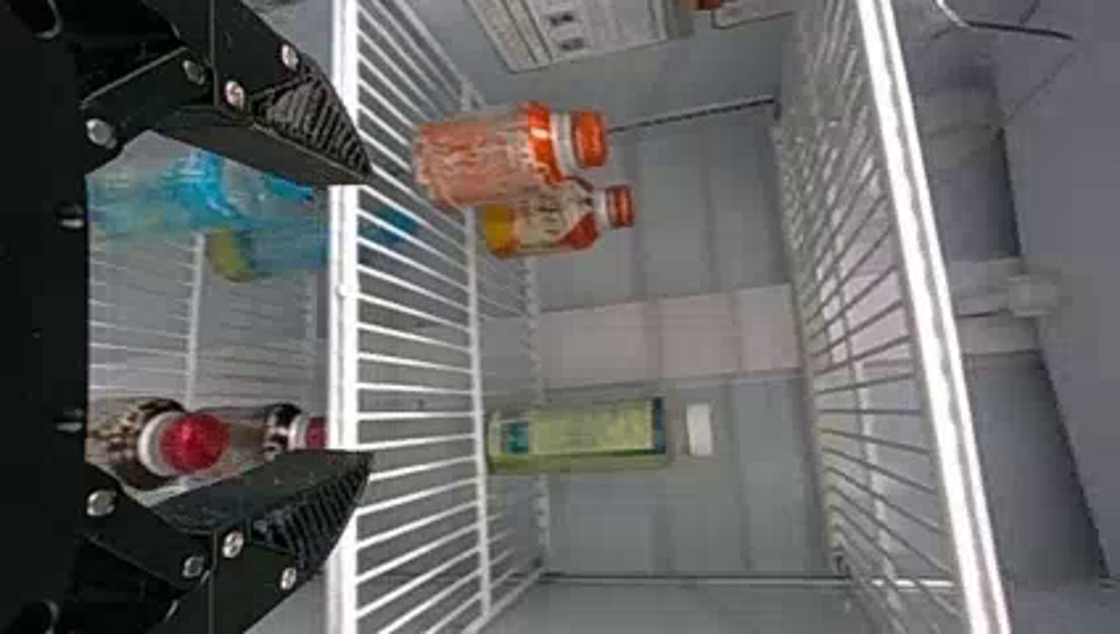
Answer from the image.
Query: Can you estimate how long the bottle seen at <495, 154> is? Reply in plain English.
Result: The length of the bottle seen at <495, 154> is about 0.131 metres.
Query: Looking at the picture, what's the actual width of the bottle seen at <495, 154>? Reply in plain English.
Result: To grasp the bottle seen at <495, 154>, the gripper must open about 0.058 metres.
